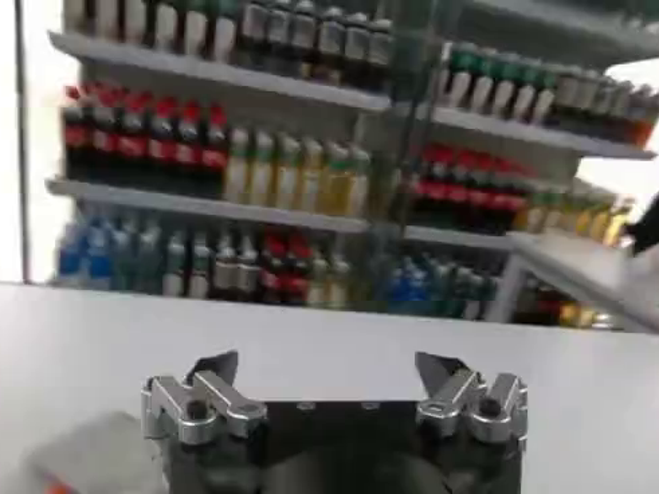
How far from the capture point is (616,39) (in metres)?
1.450

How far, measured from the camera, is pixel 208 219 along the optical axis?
4.823 ft

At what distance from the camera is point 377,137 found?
1.373 m

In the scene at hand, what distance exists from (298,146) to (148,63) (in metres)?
0.448

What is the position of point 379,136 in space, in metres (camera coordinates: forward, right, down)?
(1.352, 0.147, -0.334)

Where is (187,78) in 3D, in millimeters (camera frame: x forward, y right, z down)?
(1415, -463, -547)

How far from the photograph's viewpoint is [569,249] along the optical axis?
1207mm

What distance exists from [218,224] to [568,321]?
1309 millimetres

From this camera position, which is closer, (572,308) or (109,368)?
(109,368)

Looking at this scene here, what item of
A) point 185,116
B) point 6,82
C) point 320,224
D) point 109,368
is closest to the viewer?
point 109,368

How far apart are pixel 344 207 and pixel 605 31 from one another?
0.977 m

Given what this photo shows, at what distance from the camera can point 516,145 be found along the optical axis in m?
1.796

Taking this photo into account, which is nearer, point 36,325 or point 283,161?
point 36,325

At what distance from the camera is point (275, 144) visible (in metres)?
1.297

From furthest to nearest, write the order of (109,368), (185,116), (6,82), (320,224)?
(6,82), (320,224), (185,116), (109,368)

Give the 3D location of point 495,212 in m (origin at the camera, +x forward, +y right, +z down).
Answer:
(1.488, 0.543, -0.112)

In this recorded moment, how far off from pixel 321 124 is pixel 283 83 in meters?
0.428

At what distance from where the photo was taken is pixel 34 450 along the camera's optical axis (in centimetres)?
28.1

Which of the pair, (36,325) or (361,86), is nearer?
(36,325)

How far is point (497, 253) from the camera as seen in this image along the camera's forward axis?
1.721 metres

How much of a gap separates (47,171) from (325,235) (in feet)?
2.816

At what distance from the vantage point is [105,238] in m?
1.218

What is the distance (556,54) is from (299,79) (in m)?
1.079
